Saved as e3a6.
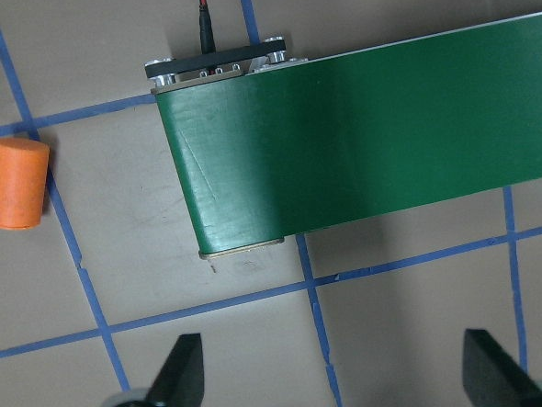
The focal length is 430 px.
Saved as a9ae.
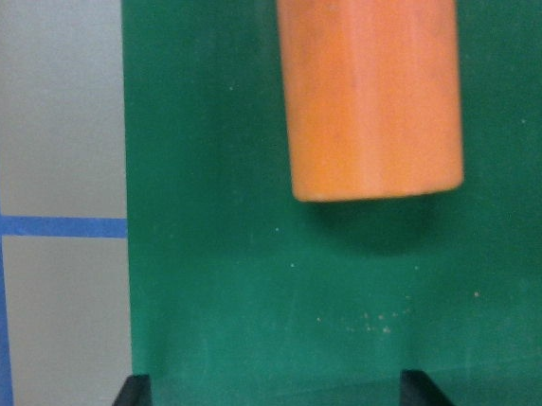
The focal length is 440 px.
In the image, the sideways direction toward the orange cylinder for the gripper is right.
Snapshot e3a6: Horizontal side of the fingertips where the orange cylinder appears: left
